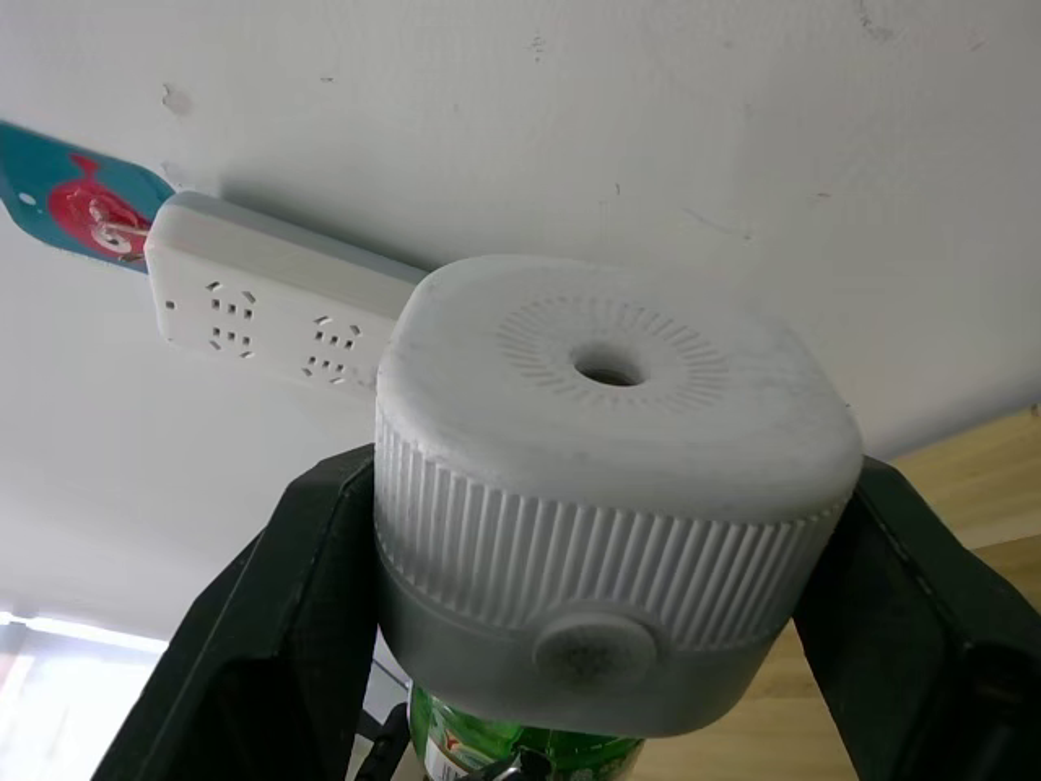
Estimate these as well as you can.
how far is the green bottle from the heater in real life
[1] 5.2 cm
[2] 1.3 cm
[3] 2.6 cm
1
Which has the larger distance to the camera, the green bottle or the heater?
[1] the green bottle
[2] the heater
1
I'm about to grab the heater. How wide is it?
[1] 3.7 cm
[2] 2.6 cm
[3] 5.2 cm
3
